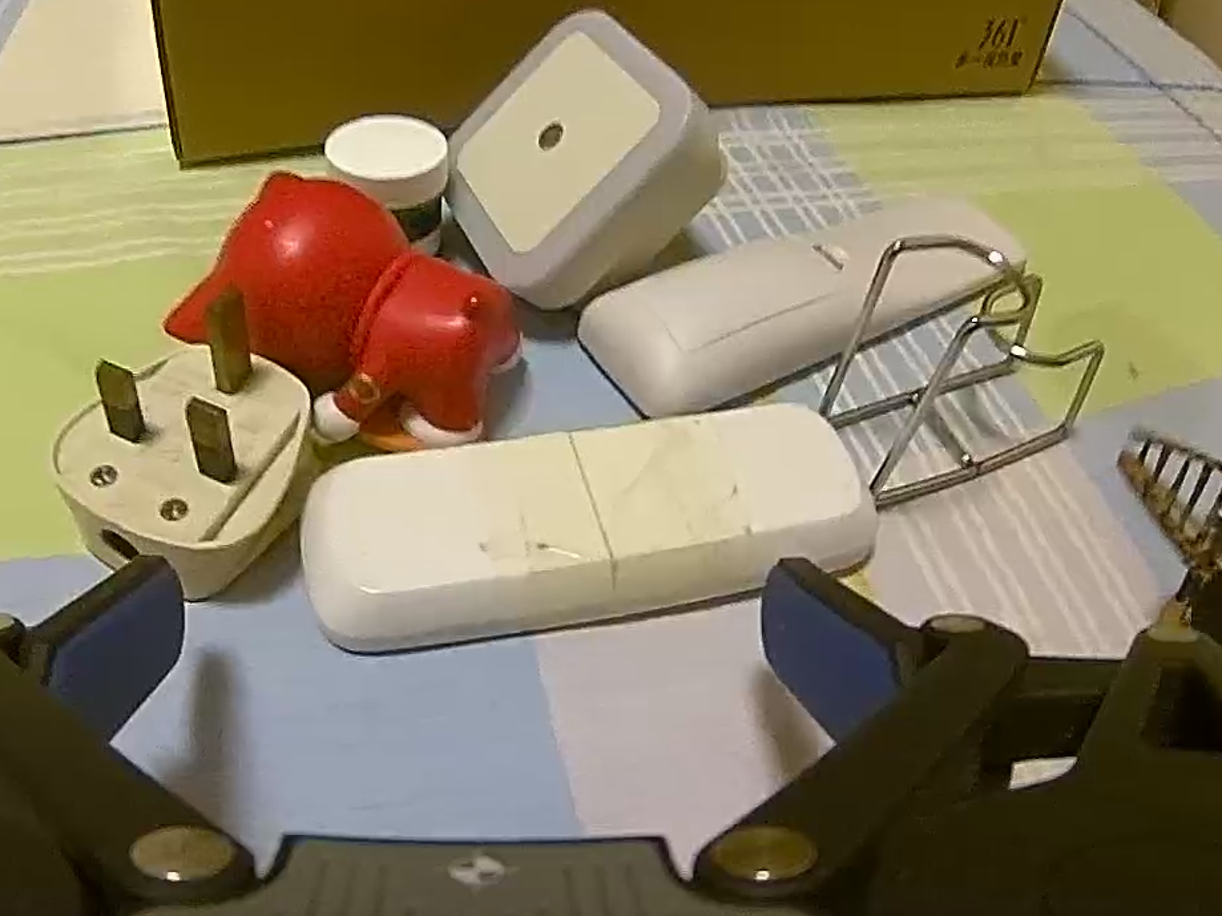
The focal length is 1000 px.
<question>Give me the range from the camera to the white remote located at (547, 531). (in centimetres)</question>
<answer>It's 17.9 centimetres away.</answer>
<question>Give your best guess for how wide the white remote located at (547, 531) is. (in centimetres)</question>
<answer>Around 3.7 centimetres across.</answer>
